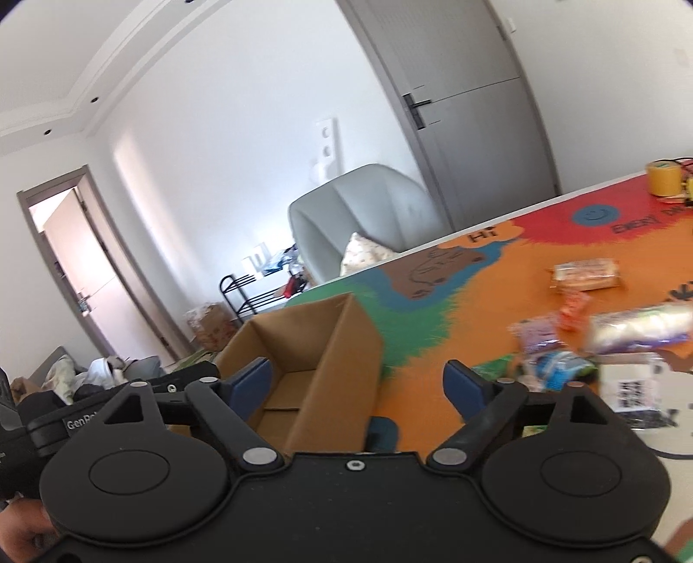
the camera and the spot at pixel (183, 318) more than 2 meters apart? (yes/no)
Yes.
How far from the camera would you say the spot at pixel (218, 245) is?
~2.35 meters.
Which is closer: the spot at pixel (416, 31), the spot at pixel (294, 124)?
The spot at pixel (416, 31).
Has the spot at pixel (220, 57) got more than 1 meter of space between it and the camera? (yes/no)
Yes.
